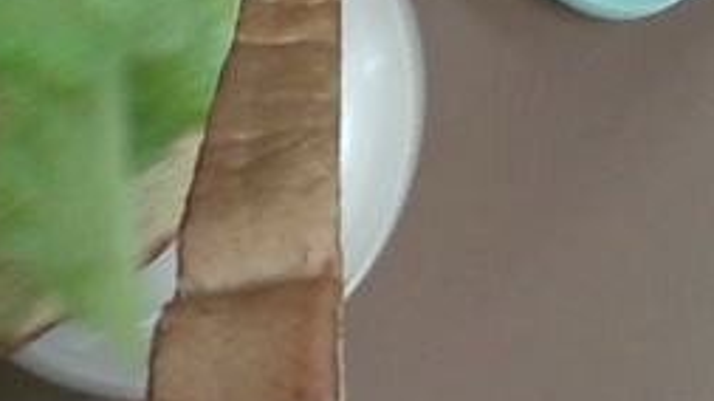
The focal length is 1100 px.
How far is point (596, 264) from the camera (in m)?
0.554
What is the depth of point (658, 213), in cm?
57.8
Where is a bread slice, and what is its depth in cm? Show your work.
Position in the image: (246, 382)
Edges: (156, 341), (340, 341)
Span in pixels = 340 - 156 = 184 px
True span ≈ 1.9 cm
Distance = focal length × true span / span in pixels = 1100 × 1.9 / 184 = 11.4 cm
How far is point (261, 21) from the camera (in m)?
0.178
